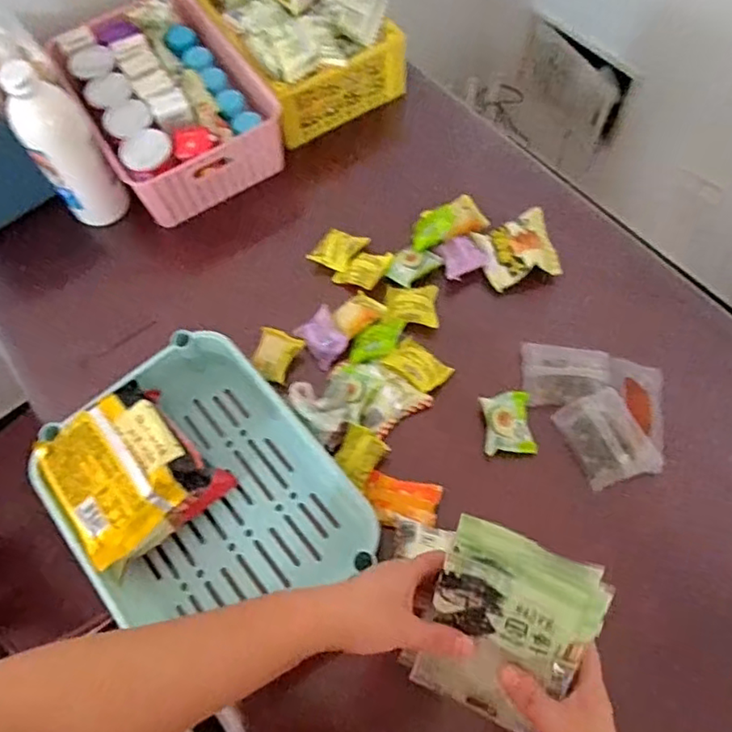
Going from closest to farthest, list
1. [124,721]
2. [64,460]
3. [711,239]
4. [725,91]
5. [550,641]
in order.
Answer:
[124,721] → [550,641] → [64,460] → [725,91] → [711,239]

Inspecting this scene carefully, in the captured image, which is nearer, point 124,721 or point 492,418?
point 124,721

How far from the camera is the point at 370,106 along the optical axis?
0.942 m

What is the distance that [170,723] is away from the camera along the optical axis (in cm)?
40.1

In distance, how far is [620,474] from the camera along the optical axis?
684 millimetres

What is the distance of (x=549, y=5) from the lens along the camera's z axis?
1.349 metres

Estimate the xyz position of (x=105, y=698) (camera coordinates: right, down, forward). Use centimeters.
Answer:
(-16.3, 20.8, 37.5)

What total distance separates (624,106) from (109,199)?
3.687 feet

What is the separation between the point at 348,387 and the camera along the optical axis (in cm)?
69.1

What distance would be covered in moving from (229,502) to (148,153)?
0.462 m

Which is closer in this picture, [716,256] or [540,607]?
[540,607]

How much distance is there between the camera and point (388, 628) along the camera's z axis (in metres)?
0.459

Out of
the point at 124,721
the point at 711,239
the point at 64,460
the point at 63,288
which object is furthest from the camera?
the point at 711,239

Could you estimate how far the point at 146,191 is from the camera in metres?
0.805

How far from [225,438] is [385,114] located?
57.2cm

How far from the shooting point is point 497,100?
5.036ft

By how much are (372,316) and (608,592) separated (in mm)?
438

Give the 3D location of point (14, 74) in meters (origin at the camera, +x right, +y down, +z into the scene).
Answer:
(-0.392, -0.326, 0.671)

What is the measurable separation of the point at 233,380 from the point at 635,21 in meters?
1.145

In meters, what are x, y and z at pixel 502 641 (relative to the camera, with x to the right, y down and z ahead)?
(0.100, 0.201, 0.438)

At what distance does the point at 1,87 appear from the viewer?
0.693 meters

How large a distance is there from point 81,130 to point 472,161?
0.551 meters
